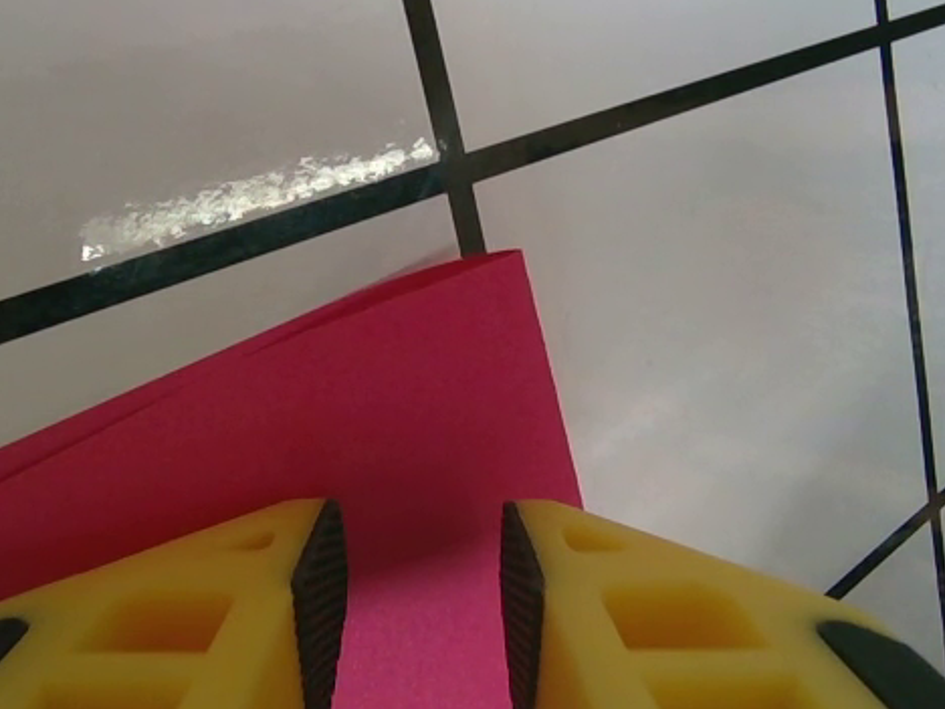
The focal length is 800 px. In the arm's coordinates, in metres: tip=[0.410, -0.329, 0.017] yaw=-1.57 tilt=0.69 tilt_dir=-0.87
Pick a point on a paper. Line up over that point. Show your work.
Paper: at (372, 402)
Going straight down, the gripper lands at: (396, 521)
Error right in the image ≈ -0.004 m
Error up in the image ≈ 0.015 m
Image right, in the arm's axes = (cos(yaw), sin(yaw)) = (cos(-1.57), sin(-1.57)) = (0.001, -1.000)
Image up, in the arm's axes = (-sin(yaw), cos(yaw)) = (1.000, 0.001)
Move = error right × image right + error up × image up = -0.004 × (0.001, -1.000) + 0.015 × (1.000, 0.001) = (0.015, 0.004) m
New position = tip + move = (0.410, -0.329) + (0.015, 0.004) = (0.425, -0.325) m
Length of the move = √(0.015² + 0.004²) = 0.016 m
Lined up already (within 0.02 m)? 0.016 < 0.02, so yes
